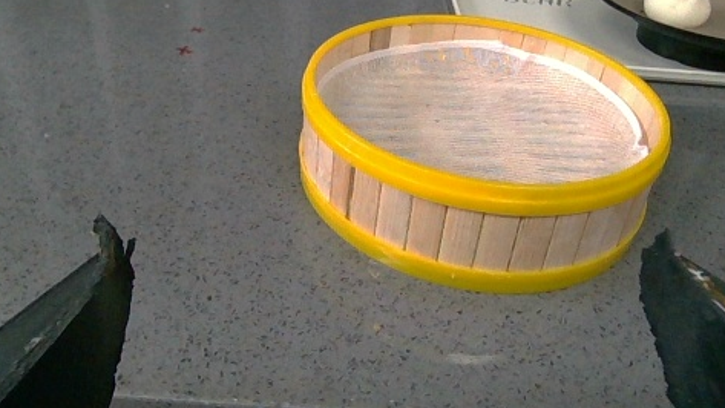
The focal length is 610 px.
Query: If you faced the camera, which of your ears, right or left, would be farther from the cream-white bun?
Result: right
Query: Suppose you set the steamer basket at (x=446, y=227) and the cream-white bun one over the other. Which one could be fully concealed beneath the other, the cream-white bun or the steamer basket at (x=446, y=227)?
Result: the cream-white bun
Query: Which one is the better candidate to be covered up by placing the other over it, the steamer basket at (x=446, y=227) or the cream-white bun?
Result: the cream-white bun
